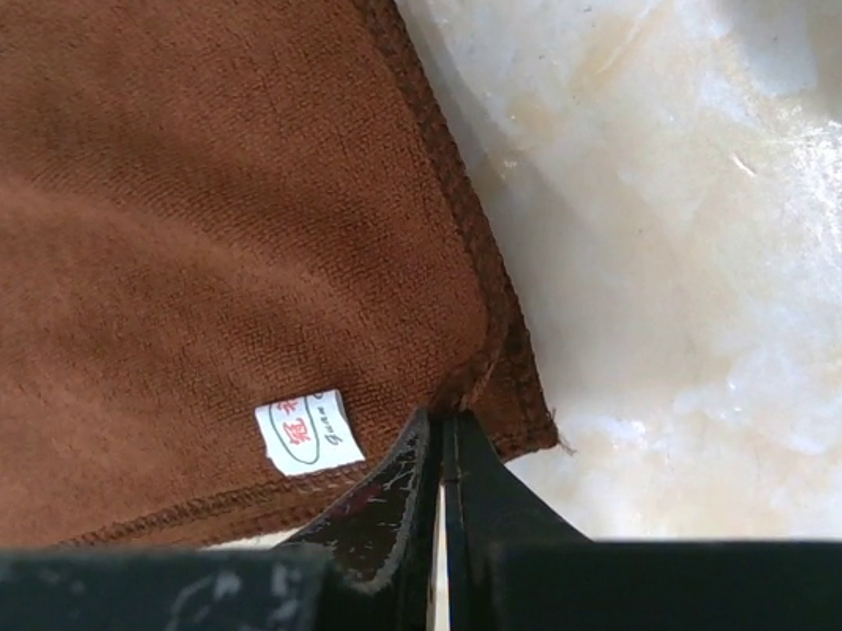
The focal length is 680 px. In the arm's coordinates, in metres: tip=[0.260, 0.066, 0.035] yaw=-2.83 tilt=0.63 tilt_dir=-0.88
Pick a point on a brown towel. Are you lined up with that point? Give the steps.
Brown towel: pixel (144, 227)
Spot straight below the gripper: (467, 391)
Offset right in the picture ≈ -0.082 m
Offset up in the picture ≈ 0.037 m
Picture right, in the arm's axes = (cos(yaw), sin(yaw)) = (cos(-2.83), sin(-2.83)) = (-0.952, -0.307)
Picture up, in the arm's axes = (-sin(yaw), cos(yaw)) = (0.307, -0.952)
Move = offset right × picture right + offset up × picture up = -0.082 × (-0.952, -0.307) + 0.037 × (0.307, -0.952) = (0.089, -0.010) m
Target = tip + move = (0.260, 0.066) + (0.089, -0.010) = (0.349, 0.056) m
Distance to move = √(0.089² + (-0.010)²) = 0.090 m
Lined up (within 0.02 m)? 0.090 ≥ 0.02, so no
